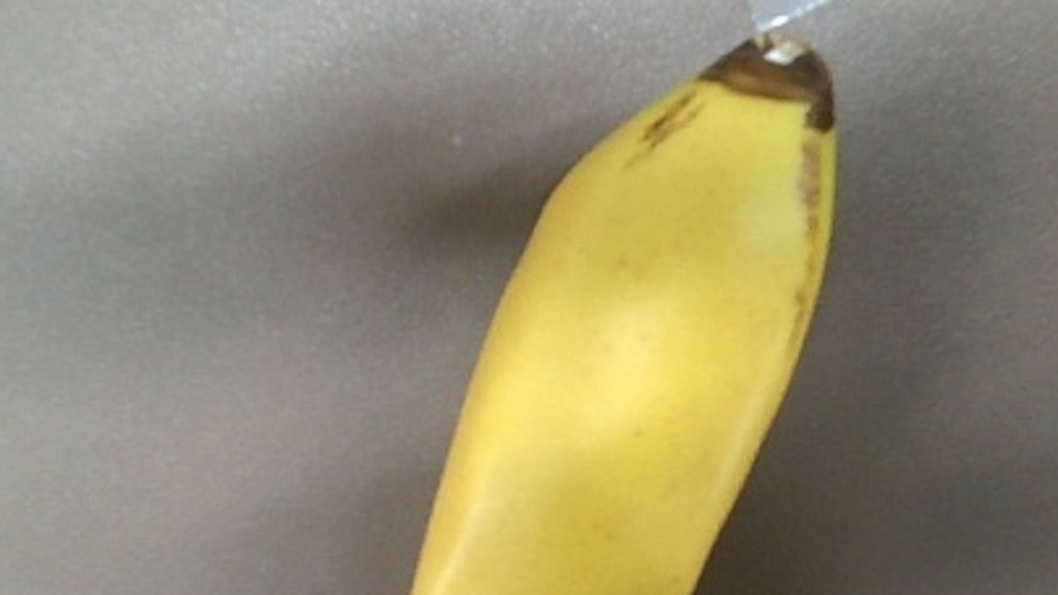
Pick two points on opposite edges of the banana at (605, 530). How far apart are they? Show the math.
Actual size ≈ 3.3 cm
Endpoints: (438, 489), (708, 555)
Size in pixels = √((708 - 438)² + (555 - 489)²) = 278 px
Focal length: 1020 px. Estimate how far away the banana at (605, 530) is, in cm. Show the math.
Depth = focal length · actual size / size in pixels = 1020 · 3.3 / 278 = 12.1 cm
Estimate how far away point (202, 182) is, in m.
0.139
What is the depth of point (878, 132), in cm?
13.5
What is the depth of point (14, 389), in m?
0.149
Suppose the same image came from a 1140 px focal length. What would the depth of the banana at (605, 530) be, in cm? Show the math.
Depth = focal length · actual size / size in pixels = 1140 · 3.3 / 278 = 13.5 cm
